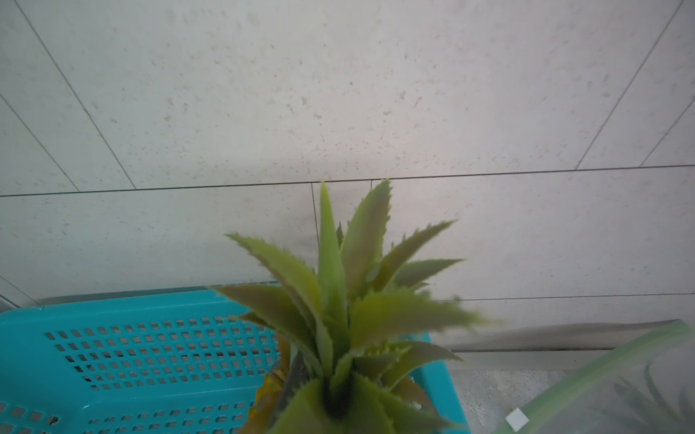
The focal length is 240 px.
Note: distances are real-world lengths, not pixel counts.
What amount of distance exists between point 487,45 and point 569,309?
24.9 cm

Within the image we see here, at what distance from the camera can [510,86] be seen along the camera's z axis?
0.12 m

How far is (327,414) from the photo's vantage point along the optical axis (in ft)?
0.22

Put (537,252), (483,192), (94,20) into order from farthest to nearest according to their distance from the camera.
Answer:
1. (537,252)
2. (483,192)
3. (94,20)

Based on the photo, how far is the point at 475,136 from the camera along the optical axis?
137 millimetres

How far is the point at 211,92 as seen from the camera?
0.421ft

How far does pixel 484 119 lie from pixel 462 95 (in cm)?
1.9

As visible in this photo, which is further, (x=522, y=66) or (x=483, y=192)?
(x=483, y=192)

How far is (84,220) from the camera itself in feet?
0.58

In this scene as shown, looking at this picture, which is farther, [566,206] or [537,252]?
[537,252]

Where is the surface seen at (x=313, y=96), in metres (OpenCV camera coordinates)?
(-0.013, -0.065, 0.128)

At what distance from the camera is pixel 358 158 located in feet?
0.49

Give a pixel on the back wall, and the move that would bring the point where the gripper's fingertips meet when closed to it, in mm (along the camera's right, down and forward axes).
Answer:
(337,113), offset (0, -109, 37)

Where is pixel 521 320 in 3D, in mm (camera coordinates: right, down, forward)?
(187, 88, 245)

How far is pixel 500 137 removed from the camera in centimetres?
13.7

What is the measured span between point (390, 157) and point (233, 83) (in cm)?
9.4

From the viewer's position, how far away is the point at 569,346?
10.23 inches

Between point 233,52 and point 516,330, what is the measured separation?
1.081 ft
